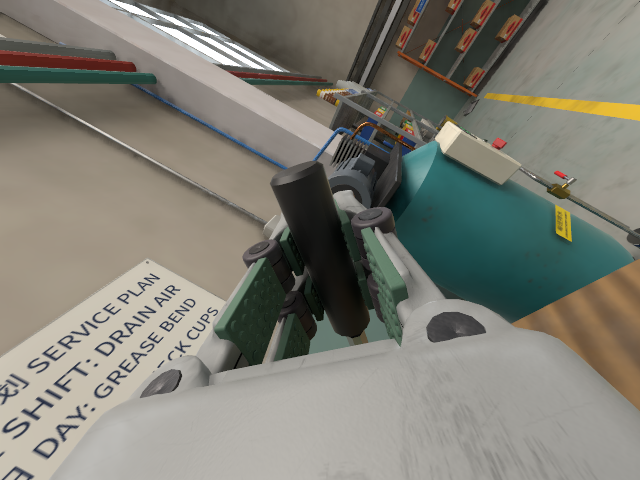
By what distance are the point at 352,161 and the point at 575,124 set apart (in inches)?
83.29

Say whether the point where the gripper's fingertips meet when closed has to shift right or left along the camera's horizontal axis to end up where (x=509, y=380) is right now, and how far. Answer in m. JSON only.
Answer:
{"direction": "right", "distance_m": 0.016}

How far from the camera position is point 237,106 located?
1399 mm

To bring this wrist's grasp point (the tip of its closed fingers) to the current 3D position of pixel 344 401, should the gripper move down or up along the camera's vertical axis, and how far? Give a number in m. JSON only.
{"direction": "down", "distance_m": 0.017}

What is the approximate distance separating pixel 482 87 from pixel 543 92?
2.397 metres

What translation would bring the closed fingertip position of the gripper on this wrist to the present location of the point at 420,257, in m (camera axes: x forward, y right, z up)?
(0.732, 0.378, -0.062)

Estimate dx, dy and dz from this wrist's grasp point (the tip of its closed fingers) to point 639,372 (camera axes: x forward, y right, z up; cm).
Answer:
(16.0, 40.4, -16.5)

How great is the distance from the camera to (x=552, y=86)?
7.374ft

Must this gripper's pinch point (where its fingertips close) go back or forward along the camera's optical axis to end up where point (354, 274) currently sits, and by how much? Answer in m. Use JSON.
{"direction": "back", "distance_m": 0.021}

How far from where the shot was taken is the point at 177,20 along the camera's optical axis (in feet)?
12.496

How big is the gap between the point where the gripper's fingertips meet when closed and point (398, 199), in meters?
0.754

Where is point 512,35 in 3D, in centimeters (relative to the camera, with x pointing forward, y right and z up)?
(367.7, 314.4, 334.0)

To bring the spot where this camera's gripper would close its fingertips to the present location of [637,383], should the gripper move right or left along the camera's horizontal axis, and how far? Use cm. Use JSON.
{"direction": "right", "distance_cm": 39.7}

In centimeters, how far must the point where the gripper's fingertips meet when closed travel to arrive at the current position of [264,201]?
114.4

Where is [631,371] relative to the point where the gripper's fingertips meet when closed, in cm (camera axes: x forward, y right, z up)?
(16.6, 40.2, -16.7)

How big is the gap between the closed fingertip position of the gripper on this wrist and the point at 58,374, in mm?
723

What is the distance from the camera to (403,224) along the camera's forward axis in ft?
2.626

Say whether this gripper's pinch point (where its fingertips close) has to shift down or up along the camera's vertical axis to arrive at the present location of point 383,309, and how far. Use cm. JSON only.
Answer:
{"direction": "down", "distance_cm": 2.1}

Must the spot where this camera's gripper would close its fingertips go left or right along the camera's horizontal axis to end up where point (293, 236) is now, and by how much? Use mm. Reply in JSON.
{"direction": "left", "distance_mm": 17}

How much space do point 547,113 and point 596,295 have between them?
2.731 m
